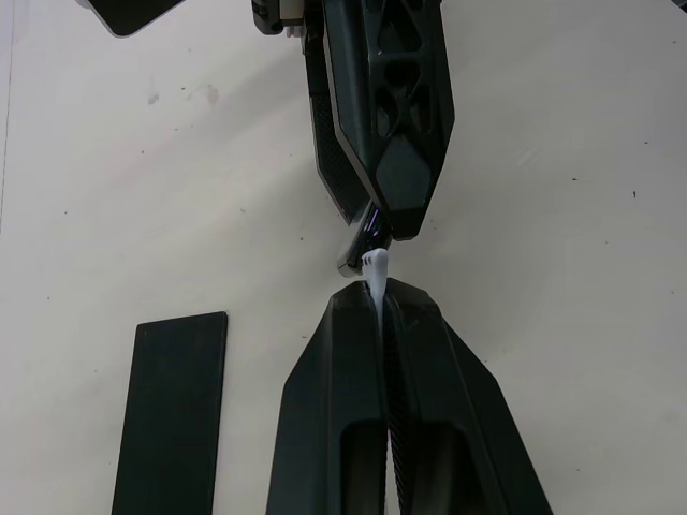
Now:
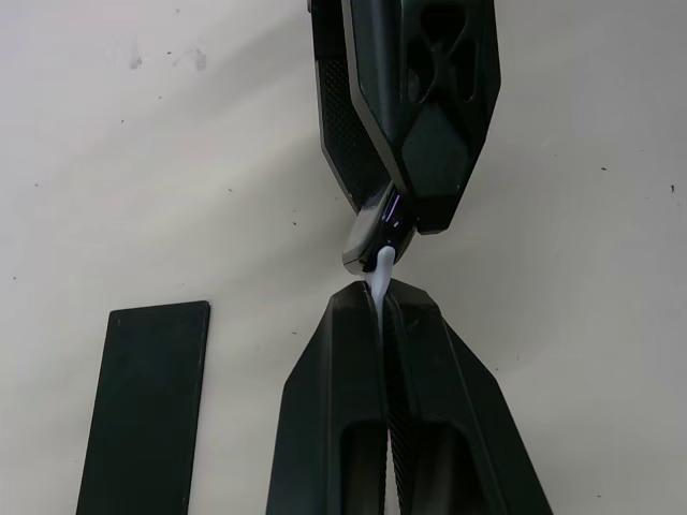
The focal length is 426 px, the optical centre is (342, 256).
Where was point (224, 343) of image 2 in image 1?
[241, 350]
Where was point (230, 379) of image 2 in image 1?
[247, 381]
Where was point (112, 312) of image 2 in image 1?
[138, 325]
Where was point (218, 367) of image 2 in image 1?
[236, 371]
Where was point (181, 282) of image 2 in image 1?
[201, 296]
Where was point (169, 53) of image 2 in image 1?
[183, 88]
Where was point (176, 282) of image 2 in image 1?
[196, 297]
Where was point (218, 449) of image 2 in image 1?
[238, 444]
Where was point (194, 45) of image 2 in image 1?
[206, 81]
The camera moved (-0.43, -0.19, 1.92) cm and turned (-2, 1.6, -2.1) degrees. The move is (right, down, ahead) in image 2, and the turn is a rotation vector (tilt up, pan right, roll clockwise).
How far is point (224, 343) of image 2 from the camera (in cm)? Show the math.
Match in image 1: (241, 350)
Lens distortion: small
With the camera's turn undone = (241, 350) rotated by (2, -1.6, 2.1) degrees = (226, 331)
Shift in y = 331 - 343 = -12 px
Pixels from centre = 331 - 256 = 75 px
Depth = (focal length * move down - pixels from centre * move ahead) / shift = (426 * (-0.19) - 75 * 1.92) / (-12) = (-80.94 - 144) / (-12) = -224.94 / (-12) = 18.7 cm
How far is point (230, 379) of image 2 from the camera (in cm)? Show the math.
Match in image 1: (247, 381)
Lens distortion: small
With the camera's turn undone = (247, 381) rotated by (2, -1.6, 2.1) degrees = (231, 362)
Shift in y = 362 - 379 = -17 px
Pixels from centre = 362 - 256 = 106 px
Depth = (focal length * move down - pixels from centre * move ahead) / shift = (426 * (-0.19) - 106 * 1.92) / (-17) = (-80.94 - 203.52) / (-17) = -284.46 / (-17) = 16.7 cm
